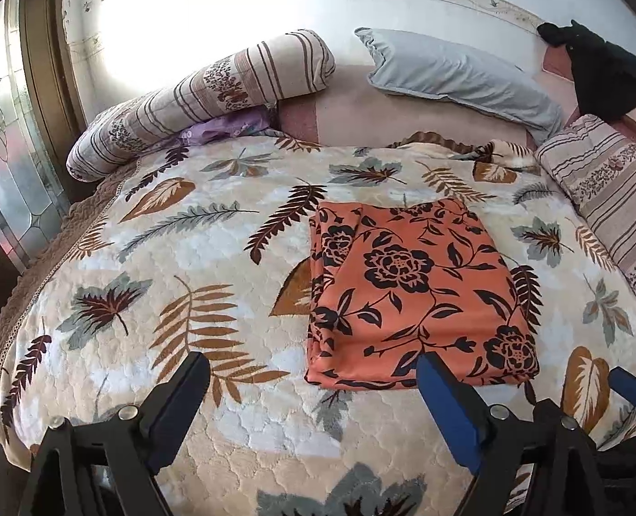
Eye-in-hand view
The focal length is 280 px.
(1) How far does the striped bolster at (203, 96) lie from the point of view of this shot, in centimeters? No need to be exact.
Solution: about 49 cm
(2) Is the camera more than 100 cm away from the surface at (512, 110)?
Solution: no
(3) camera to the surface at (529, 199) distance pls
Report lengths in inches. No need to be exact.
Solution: about 19 in
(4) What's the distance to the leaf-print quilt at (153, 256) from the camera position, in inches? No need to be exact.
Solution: about 15 in
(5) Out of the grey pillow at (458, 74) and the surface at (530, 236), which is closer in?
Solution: the surface at (530, 236)
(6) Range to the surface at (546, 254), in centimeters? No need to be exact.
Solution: about 37 cm
